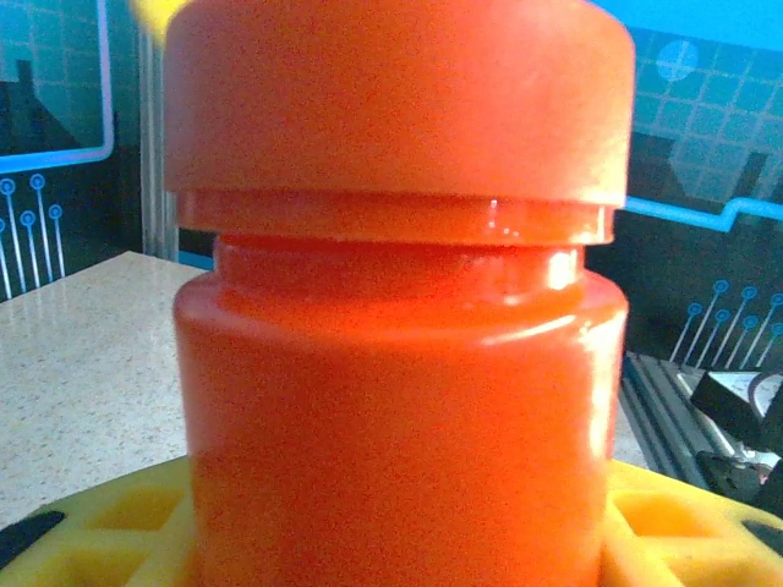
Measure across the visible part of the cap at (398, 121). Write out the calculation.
True size ≈ 4.9 cm
Opposite edges: (166, 121), (629, 121)
Size in pixels = 629 - 166 = 463 px
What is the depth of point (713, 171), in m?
0.583
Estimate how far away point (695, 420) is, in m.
0.548
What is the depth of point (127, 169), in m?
0.667
